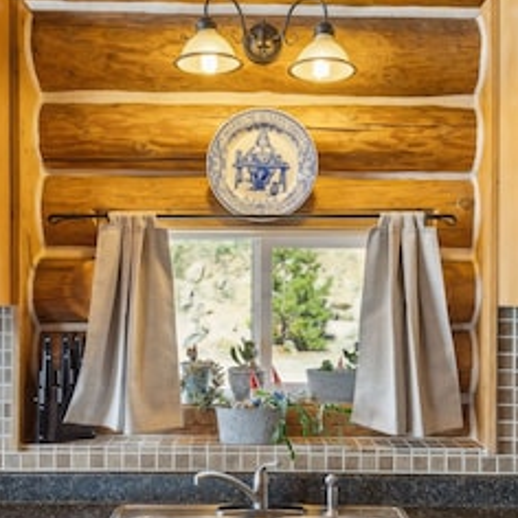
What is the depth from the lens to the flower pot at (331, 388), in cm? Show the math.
Opposite edges: (307, 385), (355, 385)
Actual span parallel to the image plane: about 14.5 cm
Span in the image = 355 - 307 = 48 px
Focal length: about 720 px
Depth = focal length * actual span / span in the image = 720 * 14.5 / 48 = 217.5 cm
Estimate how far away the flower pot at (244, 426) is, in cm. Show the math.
Opposite edges: (215, 423), (280, 423)
Actual span parallel to the image plane: about 18.3 cm
Span in the image = 280 - 215 = 65 px
Depth = focal length * actual span / span in the image = 720 * 18.3 / 65 = 202.7 cm
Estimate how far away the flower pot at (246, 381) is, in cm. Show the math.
Opposite edges: (227, 383), (266, 383)
Actual span parallel to the image plane: about 11.4 cm
Span in the image = 266 - 227 = 39 px
Depth = focal length * actual span / span in the image = 720 * 11.4 / 39 = 210.5 cm
